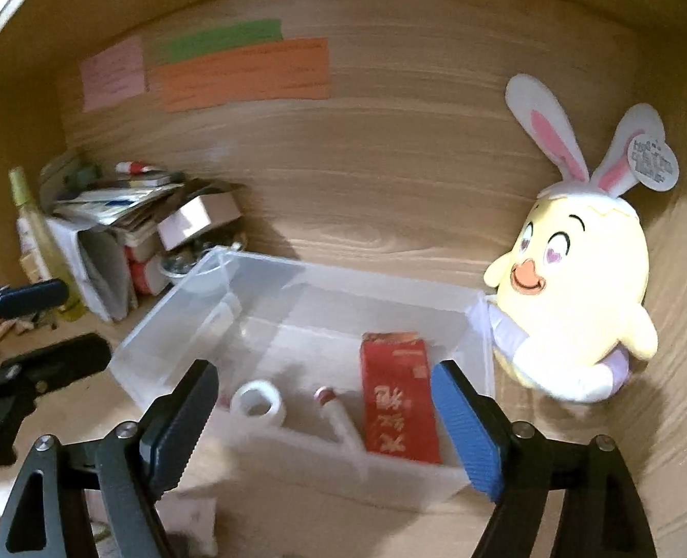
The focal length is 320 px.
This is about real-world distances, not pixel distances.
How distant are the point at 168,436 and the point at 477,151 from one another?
319 millimetres

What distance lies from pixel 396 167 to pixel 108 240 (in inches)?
12.65

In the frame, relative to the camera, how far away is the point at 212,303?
30.1 cm

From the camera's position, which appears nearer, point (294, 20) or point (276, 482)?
point (276, 482)

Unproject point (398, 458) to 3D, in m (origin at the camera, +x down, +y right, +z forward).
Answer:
(0.125, 0.041, 0.195)

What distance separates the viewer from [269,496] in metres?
0.182

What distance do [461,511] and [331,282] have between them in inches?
8.67

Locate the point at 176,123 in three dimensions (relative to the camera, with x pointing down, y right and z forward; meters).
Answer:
(-0.193, -0.202, 0.316)

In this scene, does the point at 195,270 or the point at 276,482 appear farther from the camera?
the point at 195,270

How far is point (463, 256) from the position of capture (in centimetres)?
34.2

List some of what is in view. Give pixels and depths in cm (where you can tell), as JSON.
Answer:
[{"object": "clear plastic bin", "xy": [287, 282]}, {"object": "red packet", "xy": [396, 395], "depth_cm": 23.5}, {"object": "small tube", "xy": [341, 415], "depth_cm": 22.2}, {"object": "white tape roll", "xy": [257, 404], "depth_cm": 23.0}]

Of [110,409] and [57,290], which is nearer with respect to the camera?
[57,290]

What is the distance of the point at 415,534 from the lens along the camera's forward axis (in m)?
0.159

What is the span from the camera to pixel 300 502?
0.180 metres

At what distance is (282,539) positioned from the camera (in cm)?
15.6

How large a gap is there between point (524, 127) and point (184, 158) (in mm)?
385

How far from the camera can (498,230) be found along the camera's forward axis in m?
0.315

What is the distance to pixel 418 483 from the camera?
0.153 metres
